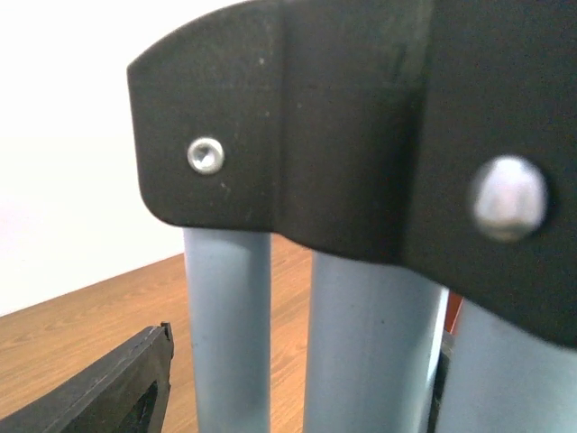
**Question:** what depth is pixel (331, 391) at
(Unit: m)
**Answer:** Approximately 0.065 metres.

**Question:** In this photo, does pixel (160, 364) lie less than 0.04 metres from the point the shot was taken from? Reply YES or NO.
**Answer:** NO

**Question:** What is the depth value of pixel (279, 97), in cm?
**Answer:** Around 5.5 centimetres.

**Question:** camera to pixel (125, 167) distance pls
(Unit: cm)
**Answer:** It's about 53.2 centimetres away.

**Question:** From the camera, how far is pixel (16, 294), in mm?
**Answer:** 473 millimetres from the camera.

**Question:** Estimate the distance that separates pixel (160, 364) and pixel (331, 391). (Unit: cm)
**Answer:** ~4.5 centimetres

